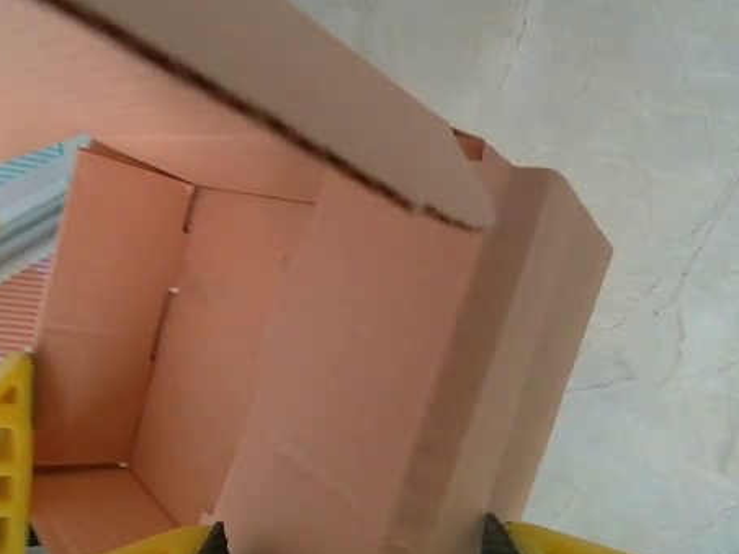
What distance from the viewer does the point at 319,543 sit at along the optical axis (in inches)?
3.28

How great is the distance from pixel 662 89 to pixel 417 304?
0.486 ft

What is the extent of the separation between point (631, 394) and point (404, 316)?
0.716 feet

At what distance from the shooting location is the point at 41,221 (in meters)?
0.735

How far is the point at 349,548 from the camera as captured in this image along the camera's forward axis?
80 mm

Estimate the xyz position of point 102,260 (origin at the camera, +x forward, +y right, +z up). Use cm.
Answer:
(19.4, -8.2, 0.5)

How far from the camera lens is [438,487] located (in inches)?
3.08

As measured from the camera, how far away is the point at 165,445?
19.2 cm

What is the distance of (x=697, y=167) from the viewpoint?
198 millimetres

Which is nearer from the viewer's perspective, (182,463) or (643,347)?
(182,463)

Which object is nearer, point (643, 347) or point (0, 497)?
point (0, 497)

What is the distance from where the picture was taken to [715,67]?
0.180 meters

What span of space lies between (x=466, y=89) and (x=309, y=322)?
0.570 feet

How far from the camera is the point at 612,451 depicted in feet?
0.979

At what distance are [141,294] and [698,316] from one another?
0.618 ft

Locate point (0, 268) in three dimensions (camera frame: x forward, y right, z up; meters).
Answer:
(0.710, -0.418, 0.009)

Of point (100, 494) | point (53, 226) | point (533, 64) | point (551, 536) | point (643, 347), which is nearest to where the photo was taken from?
point (551, 536)

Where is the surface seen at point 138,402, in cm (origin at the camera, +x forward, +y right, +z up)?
(20.4, -7.5, -4.1)

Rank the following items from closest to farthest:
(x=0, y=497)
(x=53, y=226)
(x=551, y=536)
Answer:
(x=551, y=536)
(x=0, y=497)
(x=53, y=226)

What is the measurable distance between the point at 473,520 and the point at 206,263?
0.132 meters

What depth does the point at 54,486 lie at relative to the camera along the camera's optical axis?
0.186 metres

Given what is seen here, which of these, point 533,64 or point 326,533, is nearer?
point 326,533

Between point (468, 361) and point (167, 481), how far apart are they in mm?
142
